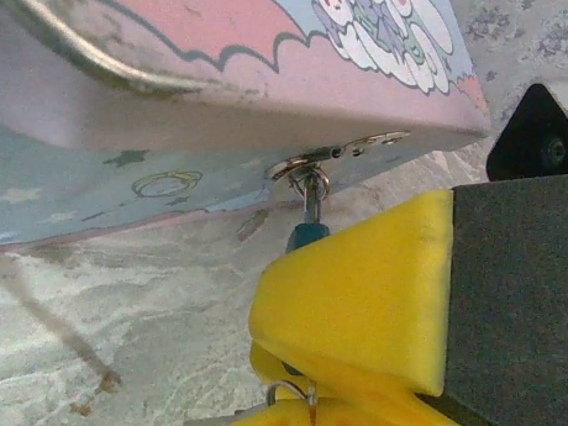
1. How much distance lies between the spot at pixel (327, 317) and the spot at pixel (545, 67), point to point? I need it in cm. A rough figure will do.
approximately 61 cm
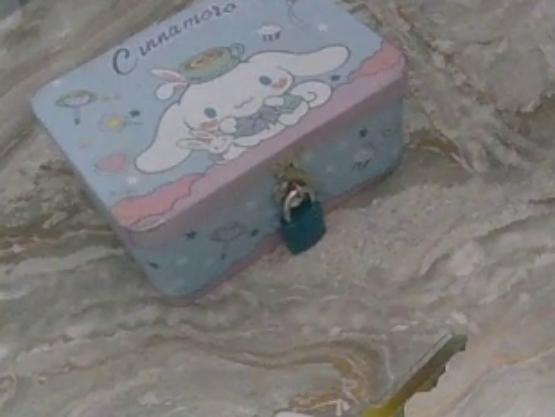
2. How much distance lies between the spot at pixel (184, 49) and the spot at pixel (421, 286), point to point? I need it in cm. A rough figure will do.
approximately 19 cm
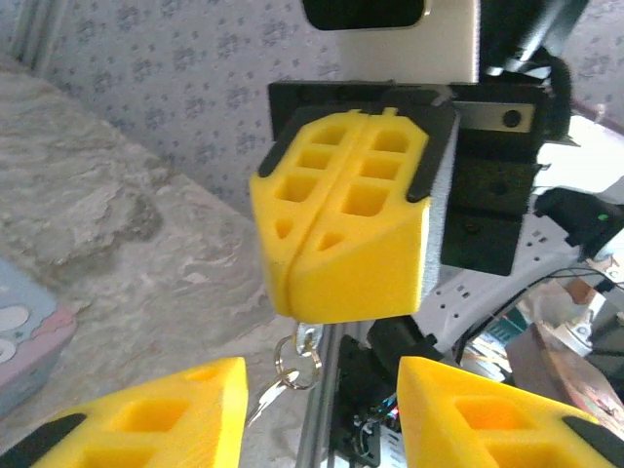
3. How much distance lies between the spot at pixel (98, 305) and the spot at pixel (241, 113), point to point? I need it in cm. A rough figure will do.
approximately 45 cm
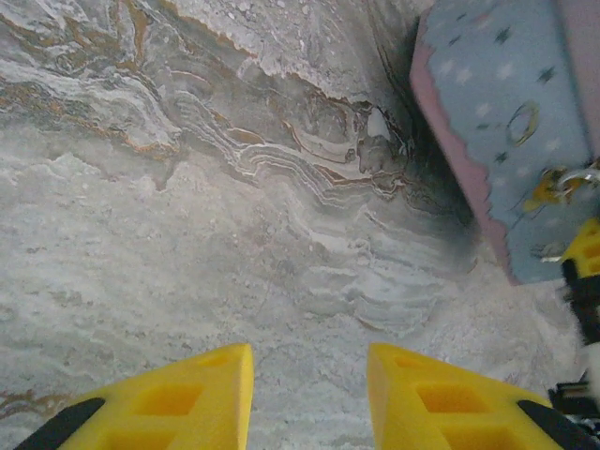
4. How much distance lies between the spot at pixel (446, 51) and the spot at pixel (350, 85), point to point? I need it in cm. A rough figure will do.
approximately 5 cm
